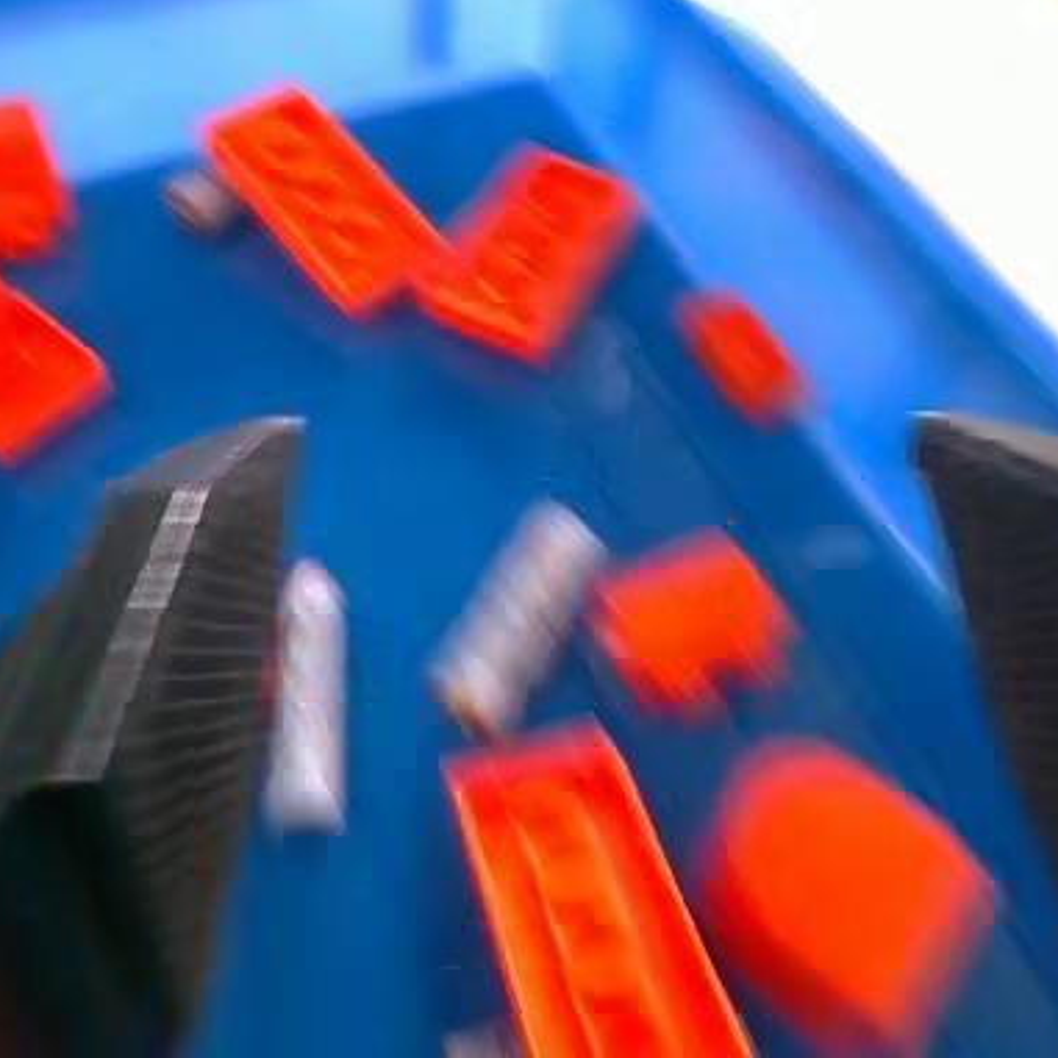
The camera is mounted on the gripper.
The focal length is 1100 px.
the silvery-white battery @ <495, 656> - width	0.019 m
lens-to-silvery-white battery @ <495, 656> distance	0.193 m
